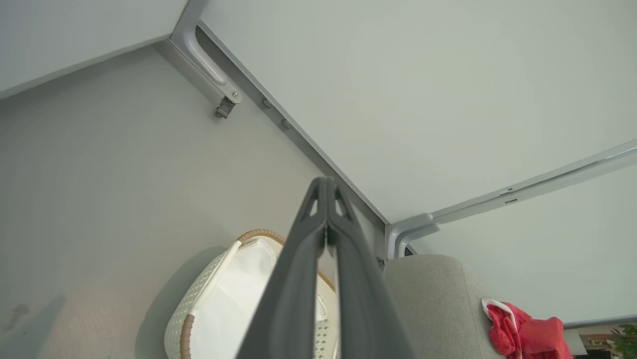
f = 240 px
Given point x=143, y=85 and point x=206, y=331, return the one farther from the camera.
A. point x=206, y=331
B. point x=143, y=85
B. point x=143, y=85
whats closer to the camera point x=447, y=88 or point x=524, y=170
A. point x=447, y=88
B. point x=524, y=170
A. point x=447, y=88
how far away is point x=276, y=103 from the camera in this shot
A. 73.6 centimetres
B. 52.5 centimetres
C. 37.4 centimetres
A. 73.6 centimetres
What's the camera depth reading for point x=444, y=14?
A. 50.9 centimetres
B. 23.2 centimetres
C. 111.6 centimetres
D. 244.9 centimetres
A. 50.9 centimetres
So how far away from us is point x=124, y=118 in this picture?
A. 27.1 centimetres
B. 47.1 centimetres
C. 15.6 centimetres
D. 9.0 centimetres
B. 47.1 centimetres
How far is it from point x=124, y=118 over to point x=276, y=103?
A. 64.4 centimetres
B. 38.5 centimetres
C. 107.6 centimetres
B. 38.5 centimetres
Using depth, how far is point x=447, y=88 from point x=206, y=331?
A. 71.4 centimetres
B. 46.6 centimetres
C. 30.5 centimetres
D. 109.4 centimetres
A. 71.4 centimetres
